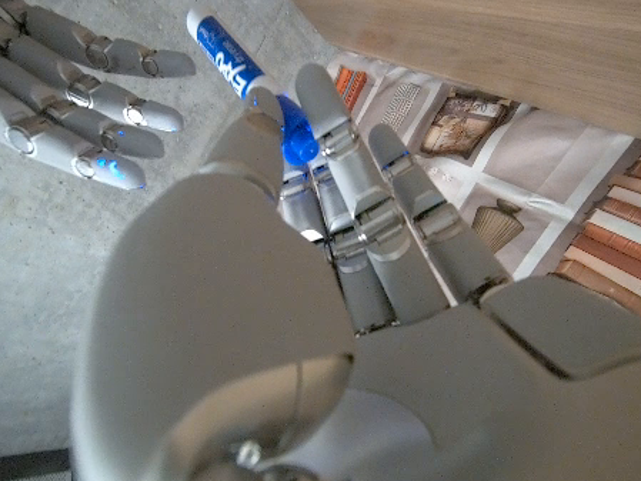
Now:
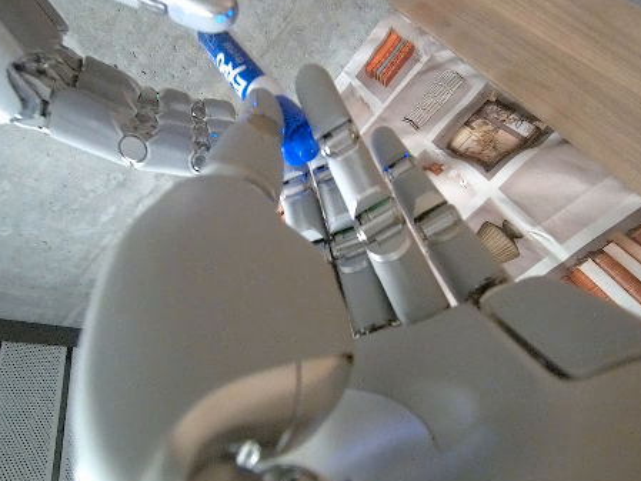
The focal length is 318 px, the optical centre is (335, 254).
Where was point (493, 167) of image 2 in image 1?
[471, 153]
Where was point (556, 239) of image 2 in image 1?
[555, 200]
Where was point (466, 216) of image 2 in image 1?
[459, 208]
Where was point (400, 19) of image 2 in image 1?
[347, 56]
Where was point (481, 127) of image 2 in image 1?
[449, 122]
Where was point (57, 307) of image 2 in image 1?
[56, 428]
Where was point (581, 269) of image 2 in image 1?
[592, 221]
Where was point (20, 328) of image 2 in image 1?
[16, 465]
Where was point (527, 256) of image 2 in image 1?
[531, 226]
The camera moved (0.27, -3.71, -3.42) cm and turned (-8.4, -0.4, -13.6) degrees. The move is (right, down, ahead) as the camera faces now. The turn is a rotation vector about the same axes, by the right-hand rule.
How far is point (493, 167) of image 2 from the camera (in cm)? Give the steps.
Match in image 1: (471, 153)
Lens distortion: small, but non-square pixels can throw off triangulation
Depth ≈ 54.3 cm
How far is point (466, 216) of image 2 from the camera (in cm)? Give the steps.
Match in image 1: (459, 208)
Lens distortion: small
Without the rotation = (459, 208) rotated by (8.4, 0.4, 13.6) degrees = (478, 191)
Shift in y = 191 - 216 = -25 px
Pixels from centre = 191 - 254 = -63 px
Depth = (focal length * move down - pixels from centre * move ahead) / shift = (318 * (-3.71) - (-63) * (-3.42)) / (-25) = (-1179.78 - 215.46) / (-25) = -1395.24 / (-25) = 55.8 cm
